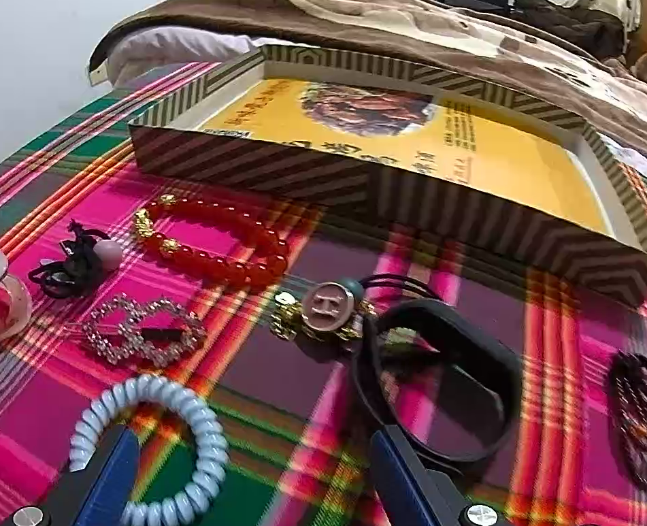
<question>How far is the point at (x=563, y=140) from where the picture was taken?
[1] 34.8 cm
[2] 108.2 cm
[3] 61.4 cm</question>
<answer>1</answer>
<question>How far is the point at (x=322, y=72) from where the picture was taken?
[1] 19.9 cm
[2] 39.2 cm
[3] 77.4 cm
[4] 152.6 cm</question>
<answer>2</answer>
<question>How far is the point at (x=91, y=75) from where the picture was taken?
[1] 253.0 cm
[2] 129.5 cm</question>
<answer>2</answer>
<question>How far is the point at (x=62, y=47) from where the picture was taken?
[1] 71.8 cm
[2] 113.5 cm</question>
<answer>2</answer>
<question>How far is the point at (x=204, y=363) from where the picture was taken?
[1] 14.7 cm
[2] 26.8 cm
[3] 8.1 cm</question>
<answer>1</answer>
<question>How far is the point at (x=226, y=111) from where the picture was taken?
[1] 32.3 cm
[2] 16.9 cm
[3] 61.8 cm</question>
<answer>1</answer>
